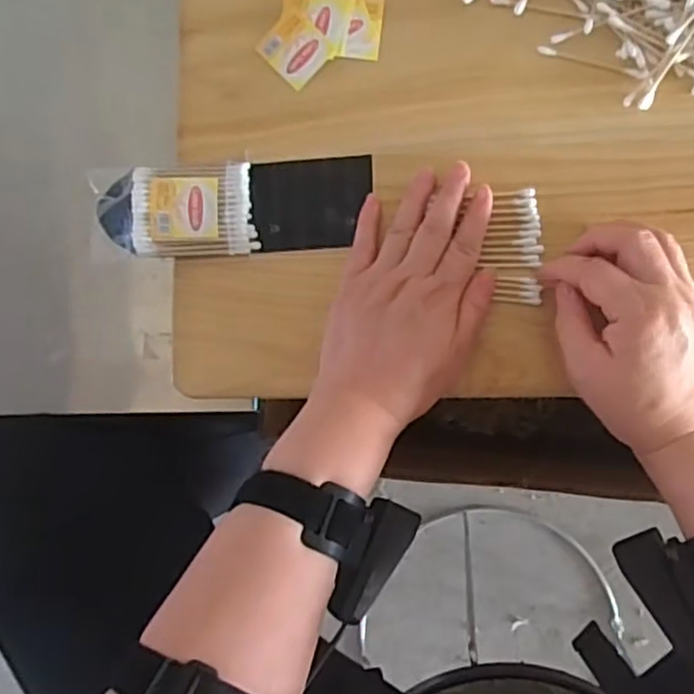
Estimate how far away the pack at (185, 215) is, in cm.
44.9
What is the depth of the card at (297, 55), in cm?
45.8
